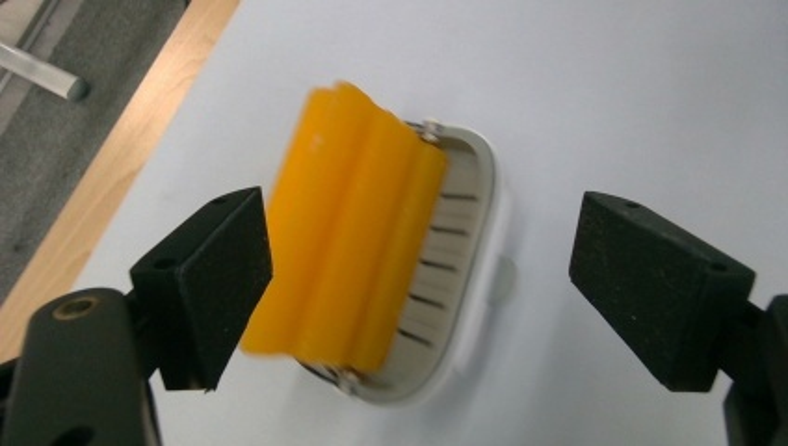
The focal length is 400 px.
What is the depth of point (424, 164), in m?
0.198
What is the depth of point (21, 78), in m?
1.305
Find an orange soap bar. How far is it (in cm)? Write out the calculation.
Pixel: (357, 190)
Edge pixels: (302, 361), (382, 109)
Span in the image = sqrt((382 - 302)^2 + (361 - 109)^2) = 264 px
Actual span: about 11.5 cm
Distance = focal length * actual span / span in the image = 400 * 11.5 / 264 = 17.4 cm
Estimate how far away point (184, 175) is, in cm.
26.6
